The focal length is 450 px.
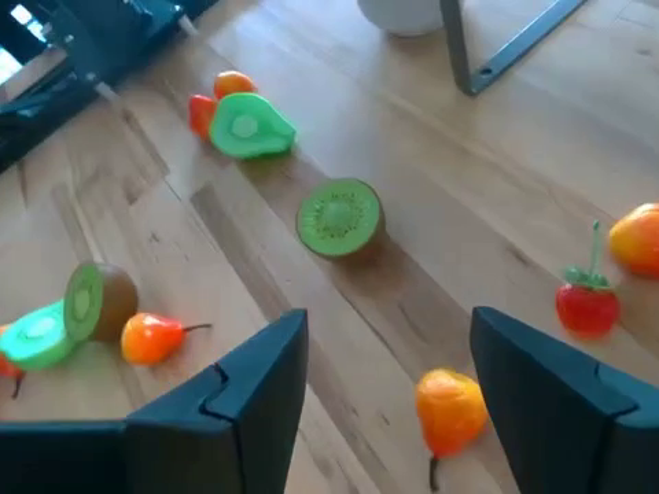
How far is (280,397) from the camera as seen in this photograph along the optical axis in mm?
77

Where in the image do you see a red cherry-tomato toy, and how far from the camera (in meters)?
(588, 305), 0.188 meters

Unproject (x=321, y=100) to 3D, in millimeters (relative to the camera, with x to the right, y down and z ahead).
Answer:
(-5, -112, 341)

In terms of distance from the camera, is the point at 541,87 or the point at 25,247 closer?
the point at 541,87

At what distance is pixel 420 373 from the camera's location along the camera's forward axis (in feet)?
0.71

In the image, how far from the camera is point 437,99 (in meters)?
0.30

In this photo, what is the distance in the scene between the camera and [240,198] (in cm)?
32.4

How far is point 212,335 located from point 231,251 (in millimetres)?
58

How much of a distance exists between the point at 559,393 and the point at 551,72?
0.27 m

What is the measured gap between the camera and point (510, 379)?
0.08 m

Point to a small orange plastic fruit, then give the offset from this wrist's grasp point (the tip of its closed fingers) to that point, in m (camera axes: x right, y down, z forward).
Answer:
(451, 409), offset (0.034, 0.050, 0.074)

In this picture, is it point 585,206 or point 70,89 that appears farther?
point 70,89

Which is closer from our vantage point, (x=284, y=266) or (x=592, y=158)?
(x=592, y=158)

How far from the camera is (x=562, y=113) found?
25.6 cm

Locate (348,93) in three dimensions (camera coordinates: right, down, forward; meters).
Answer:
(0.014, -0.116, 0.335)

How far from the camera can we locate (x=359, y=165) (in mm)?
297

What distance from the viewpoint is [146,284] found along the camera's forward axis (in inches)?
12.57

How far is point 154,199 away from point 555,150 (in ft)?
0.96

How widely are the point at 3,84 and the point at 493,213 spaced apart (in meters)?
0.63
